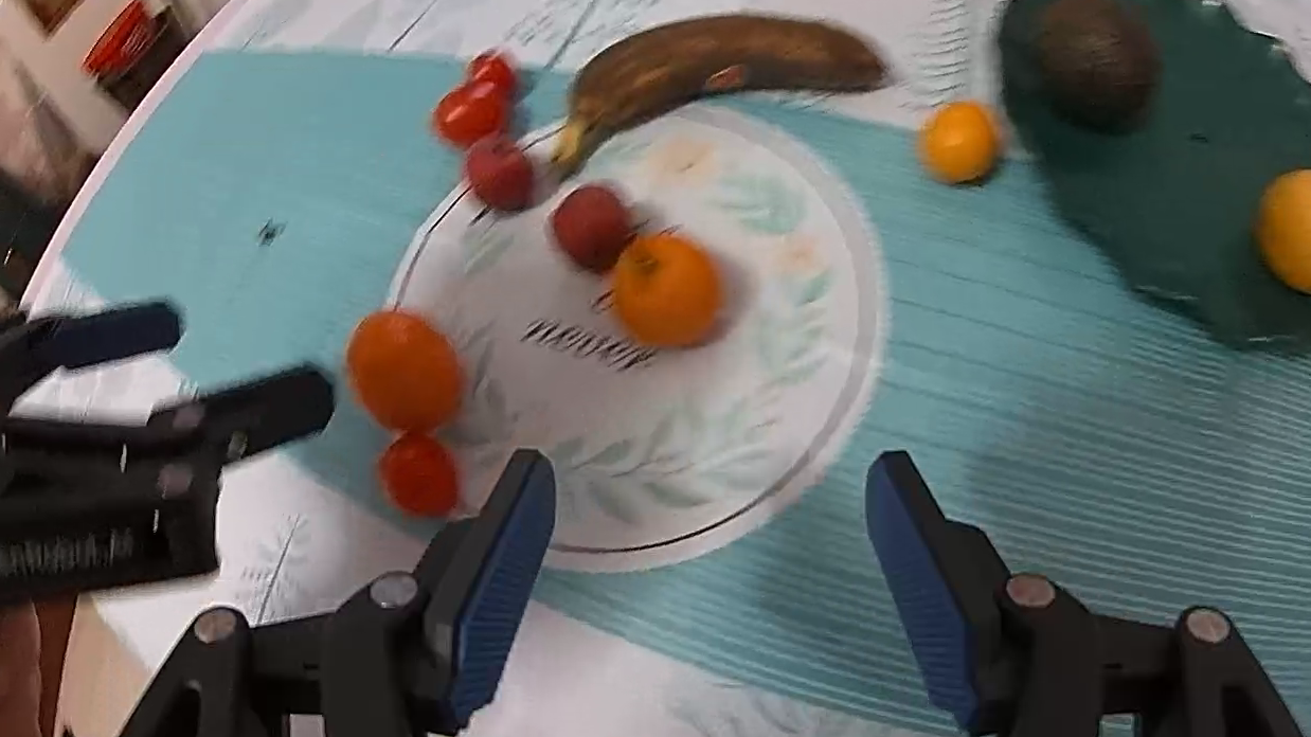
2 cm of clearance, enough for the orange at pixel x=668, y=293? Return a boolean.

False

The small red tomato at pixel x=416, y=470 and the dark green scalloped plate: which is further from the camera?

The dark green scalloped plate.

Based on this photo, what's the distance between the orange at pixel x=668, y=293 and the small red tomato at pixel x=416, y=470 in centimetres?

10.3 cm.

